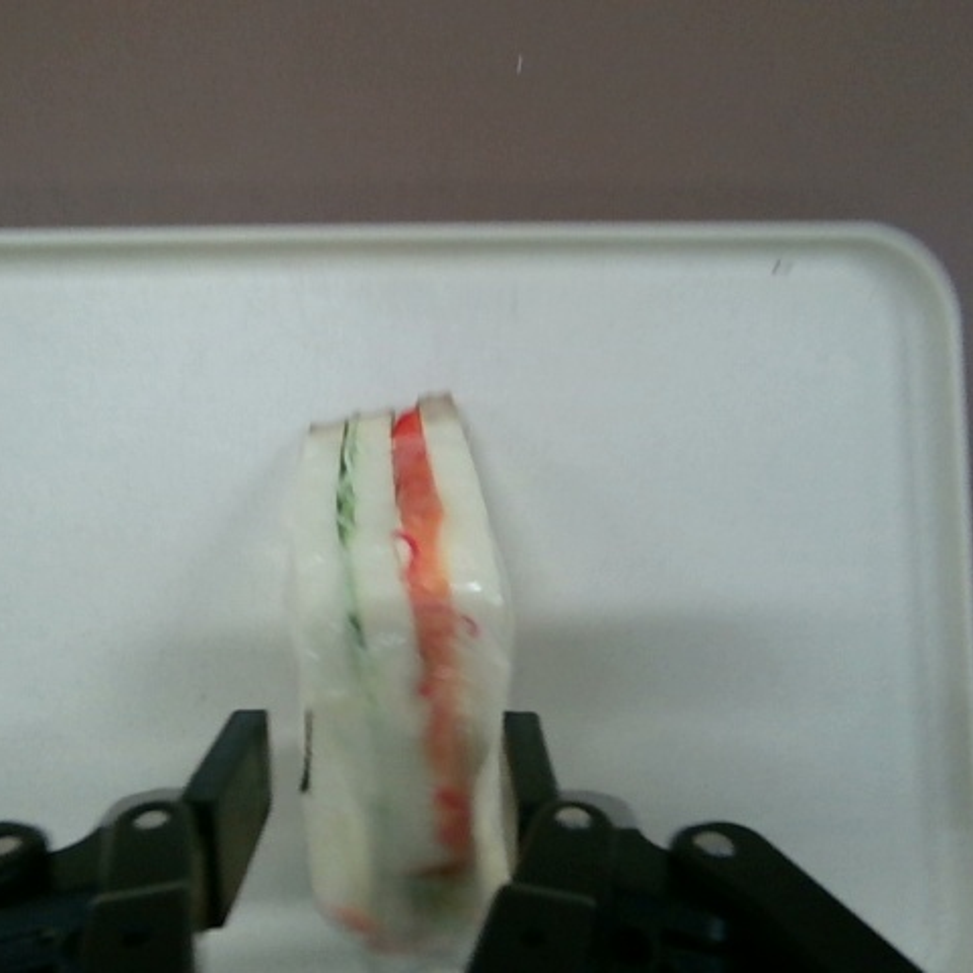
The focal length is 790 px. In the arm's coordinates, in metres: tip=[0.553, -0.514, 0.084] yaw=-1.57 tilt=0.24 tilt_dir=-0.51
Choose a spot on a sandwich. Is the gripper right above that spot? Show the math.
Sandwich: pixel (404, 671)
Spot straight below the gripper: (389, 748)
Error right in the image ≈ 0.004 m
Error up in the image ≈ 0.016 m
Image right, in the arm's axes = (cos(yaw), sin(yaw)) = (cos(-1.57), sin(-1.57)) = (0.001, -1.000)
Image up, in the arm's axes = (-sin(yaw), cos(yaw)) = (1.000, 0.001)
Move = error right * image right + error up * image up = 0.004 * (0.001, -1.000) + 0.016 * (1.000, 0.001) = (0.016, -0.004) m
New position = tip + move = (0.553, -0.514) + (0.016, -0.004) = (0.569, -0.518) m
Length of the move = sqrt(0.016^2 + (-0.004)^2) = 0.016 m
Lined up (within 0.02 m)? 0.016 < 0.02, so yes
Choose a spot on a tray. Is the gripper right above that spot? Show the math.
Tray: pixel (37, 406)
Spot straight below the gripper: (389, 748)
Error right in the image ≈ -0.099 m
Error up in the image ≈ 0.084 m
Image right, in the arm's axes = (cos(yaw), sin(yaw)) = (cos(-1.57), sin(-1.57)) = (0.001, -1.000)
Image up, in the arm's axes = (-sin(yaw), cos(yaw)) = (1.000, 0.001)
Move = error right * image right + error up * image up = -0.099 * (0.001, -1.000) + 0.084 * (1.000, 0.001) = (0.084, 0.099) m
New position = tip + move = (0.553, -0.514) + (0.084, 0.099) = (0.637, -0.415) m
Length of the move = sqrt(0.084^2 + 0.099^2) = 0.130 m
Lined up (within 0.02 m)? 0.130 >= 0.02, so no
